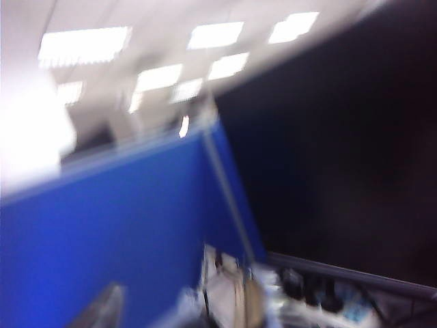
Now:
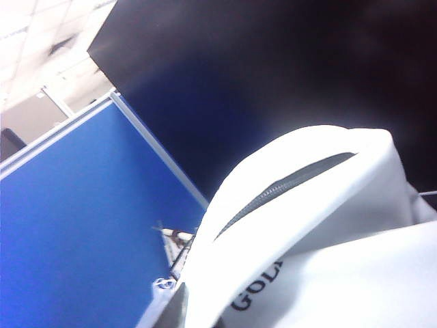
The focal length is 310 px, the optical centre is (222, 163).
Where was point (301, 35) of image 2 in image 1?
[393, 130]
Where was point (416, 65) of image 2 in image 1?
out of view
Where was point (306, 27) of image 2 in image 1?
[400, 125]
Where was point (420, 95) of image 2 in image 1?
out of view
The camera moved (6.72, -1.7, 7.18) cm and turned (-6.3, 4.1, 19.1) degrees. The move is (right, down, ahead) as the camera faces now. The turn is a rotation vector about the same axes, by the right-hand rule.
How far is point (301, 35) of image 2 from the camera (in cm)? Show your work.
Match in image 1: (393, 130)
Lens distortion: small
Corrected for the turn = (393, 130) rotated by (6.3, -4.1, -19.1) degrees = (344, 47)
Shift in x = 344 - 301 = 43 px
Pixels from centre = 344 - 222 = 122 px
Depth = (focal length * move right - pixels from centre * move ahead) / shift = (310 * 6.72 - 122 * 7.18) / 43 = (2083.2 - 875.96) / 43 = 1207.24 / 43 = 28.1 cm
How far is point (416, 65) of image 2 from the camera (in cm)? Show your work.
Match in image 1: out of view, so can't triangulate
Depth ≈ 24.6 cm
